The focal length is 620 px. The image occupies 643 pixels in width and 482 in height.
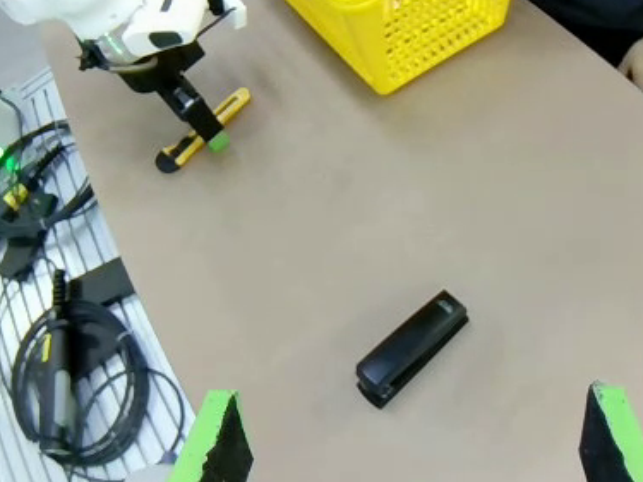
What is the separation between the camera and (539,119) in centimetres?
64.9

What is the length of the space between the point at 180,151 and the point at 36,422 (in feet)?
1.41

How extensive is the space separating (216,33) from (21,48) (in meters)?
2.06

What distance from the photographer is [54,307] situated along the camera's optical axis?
2.727ft

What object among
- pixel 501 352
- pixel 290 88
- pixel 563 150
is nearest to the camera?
pixel 501 352

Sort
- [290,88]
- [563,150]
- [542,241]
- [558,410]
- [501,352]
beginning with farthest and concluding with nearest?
[290,88]
[563,150]
[542,241]
[501,352]
[558,410]

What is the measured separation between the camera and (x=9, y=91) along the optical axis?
111.3 centimetres

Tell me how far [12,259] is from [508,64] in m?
0.79

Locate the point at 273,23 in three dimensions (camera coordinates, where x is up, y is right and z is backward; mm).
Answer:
(295, -71, -816)

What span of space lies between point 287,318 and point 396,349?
0.13 m

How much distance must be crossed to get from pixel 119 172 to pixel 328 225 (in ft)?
0.96

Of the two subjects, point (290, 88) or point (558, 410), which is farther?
point (290, 88)

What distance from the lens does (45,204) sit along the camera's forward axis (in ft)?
3.11

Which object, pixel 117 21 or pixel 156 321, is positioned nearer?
pixel 117 21

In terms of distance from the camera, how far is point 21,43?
245.0cm

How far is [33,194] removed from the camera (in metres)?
0.97

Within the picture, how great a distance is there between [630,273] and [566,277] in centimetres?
6.4

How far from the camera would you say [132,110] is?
2.636 feet

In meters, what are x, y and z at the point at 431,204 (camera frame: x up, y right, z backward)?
(0.037, 0.112, -0.634)

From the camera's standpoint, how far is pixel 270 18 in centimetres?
82.2

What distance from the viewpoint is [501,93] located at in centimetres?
67.6

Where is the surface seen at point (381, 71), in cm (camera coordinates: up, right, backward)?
(18.3, 6.3, -65.5)

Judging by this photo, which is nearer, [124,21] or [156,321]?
[124,21]
